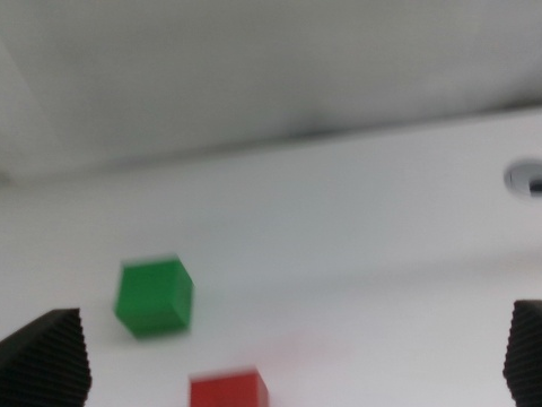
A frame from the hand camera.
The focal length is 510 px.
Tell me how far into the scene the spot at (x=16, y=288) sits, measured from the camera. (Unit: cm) around 54 cm
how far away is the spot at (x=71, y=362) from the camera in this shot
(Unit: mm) around 110 mm
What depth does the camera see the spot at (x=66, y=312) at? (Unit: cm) around 11 cm
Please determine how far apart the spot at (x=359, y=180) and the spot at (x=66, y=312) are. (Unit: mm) around 469 mm
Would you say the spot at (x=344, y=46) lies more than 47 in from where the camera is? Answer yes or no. no
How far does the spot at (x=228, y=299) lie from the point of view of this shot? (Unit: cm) around 49 cm
